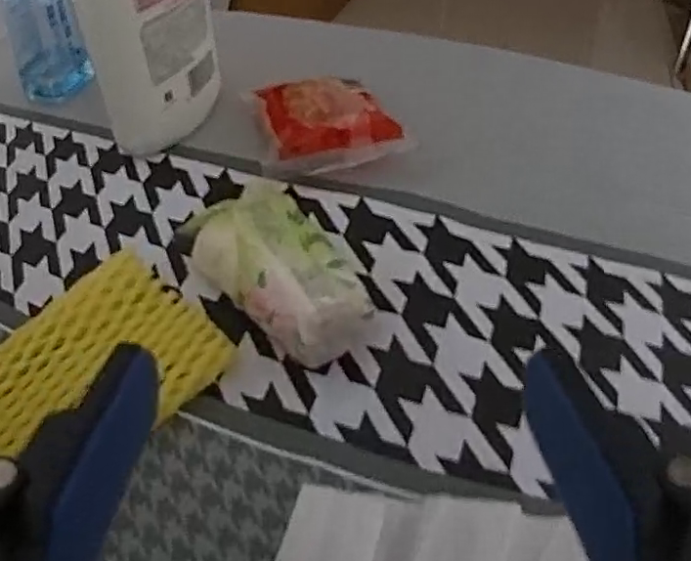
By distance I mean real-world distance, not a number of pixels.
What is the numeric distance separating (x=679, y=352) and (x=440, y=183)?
138 mm

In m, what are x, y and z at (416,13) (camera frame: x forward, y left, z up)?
(2.002, -0.262, 0.957)

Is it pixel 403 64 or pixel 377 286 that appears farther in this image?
pixel 403 64

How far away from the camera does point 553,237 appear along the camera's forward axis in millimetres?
263

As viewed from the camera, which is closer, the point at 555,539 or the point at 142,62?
the point at 555,539

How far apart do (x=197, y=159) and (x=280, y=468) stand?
17.3 centimetres

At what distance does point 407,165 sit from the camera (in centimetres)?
29.3

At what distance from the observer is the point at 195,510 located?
0.185m

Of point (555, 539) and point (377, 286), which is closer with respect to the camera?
point (555, 539)

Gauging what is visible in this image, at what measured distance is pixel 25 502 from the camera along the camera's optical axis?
0.235 feet

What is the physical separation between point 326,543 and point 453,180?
0.183 m

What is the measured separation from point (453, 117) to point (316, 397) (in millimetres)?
184

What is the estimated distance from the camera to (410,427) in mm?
206

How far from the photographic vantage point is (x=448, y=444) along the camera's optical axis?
201 mm

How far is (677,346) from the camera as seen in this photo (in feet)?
0.723

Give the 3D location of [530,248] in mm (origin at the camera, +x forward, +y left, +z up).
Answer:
(258, -82, 13)

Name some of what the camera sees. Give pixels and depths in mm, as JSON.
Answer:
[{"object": "tabletop", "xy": [583, 156], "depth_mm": 299}]

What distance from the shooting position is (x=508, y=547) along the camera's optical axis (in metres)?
0.170
